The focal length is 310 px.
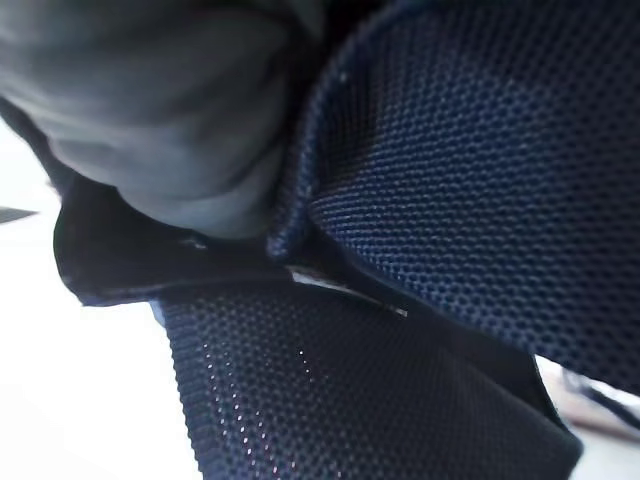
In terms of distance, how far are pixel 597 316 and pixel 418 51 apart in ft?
0.198

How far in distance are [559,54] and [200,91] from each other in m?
0.067

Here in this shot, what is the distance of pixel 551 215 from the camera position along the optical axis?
0.198 ft

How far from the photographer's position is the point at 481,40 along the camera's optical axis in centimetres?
6.3

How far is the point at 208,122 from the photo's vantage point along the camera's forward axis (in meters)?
0.061

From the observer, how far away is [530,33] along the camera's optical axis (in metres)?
0.060

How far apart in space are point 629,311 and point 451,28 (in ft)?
0.202

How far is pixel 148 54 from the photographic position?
0.159 feet

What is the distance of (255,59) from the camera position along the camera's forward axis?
0.059 metres

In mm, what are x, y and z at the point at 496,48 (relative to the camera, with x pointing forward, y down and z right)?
(62, -41, 38)

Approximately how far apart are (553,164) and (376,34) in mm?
43

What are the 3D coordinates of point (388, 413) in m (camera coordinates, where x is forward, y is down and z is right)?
(0.061, 0.031, 0.016)

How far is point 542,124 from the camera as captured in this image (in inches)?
2.37

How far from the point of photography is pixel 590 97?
0.057 m

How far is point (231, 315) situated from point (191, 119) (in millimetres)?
39

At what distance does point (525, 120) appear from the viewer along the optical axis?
0.201 feet

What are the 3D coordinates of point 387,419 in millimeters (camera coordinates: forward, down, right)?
(61, 31, 16)
